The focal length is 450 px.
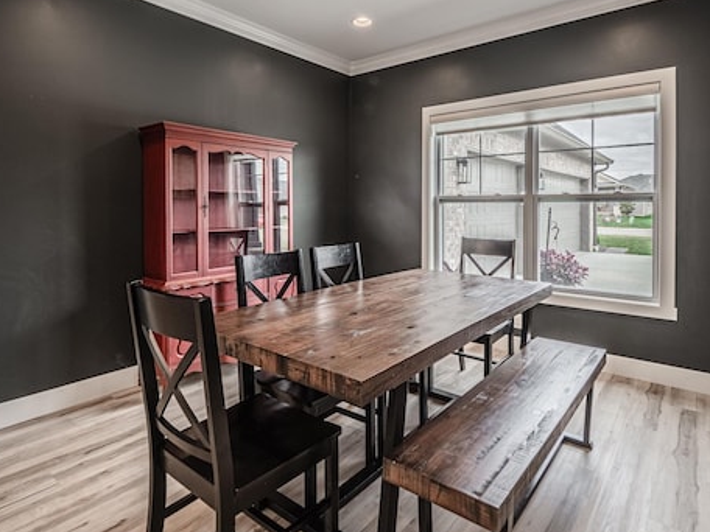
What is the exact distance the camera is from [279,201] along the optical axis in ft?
12.1

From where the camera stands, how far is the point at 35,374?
8.73ft

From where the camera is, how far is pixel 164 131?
2.83 metres

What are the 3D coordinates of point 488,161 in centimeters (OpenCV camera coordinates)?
(120, -95, 401)

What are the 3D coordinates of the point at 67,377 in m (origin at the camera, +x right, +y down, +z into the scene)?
(-1.77, 0.68, 2.80)

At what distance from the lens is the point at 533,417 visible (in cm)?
166

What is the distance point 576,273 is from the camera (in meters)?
3.62

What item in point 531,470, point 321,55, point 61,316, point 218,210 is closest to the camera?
point 531,470

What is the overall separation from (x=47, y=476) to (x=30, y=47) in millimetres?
2301

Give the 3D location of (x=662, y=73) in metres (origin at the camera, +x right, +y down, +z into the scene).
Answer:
(2.09, -1.31, 2.99)

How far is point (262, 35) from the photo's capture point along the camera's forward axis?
12.1 ft

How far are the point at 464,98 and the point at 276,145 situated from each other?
1.72 metres

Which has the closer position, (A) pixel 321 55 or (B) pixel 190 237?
(B) pixel 190 237

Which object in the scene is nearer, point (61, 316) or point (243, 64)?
point (61, 316)

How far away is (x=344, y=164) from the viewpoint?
470 centimetres

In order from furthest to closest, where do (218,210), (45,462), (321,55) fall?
1. (321,55)
2. (218,210)
3. (45,462)

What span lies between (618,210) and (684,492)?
79.4 inches

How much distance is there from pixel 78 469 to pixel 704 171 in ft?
13.1

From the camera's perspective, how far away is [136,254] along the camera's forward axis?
304 cm

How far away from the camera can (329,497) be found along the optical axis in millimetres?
1602

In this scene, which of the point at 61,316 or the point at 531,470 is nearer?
the point at 531,470

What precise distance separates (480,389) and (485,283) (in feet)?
2.82

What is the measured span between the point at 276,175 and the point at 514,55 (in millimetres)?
2192
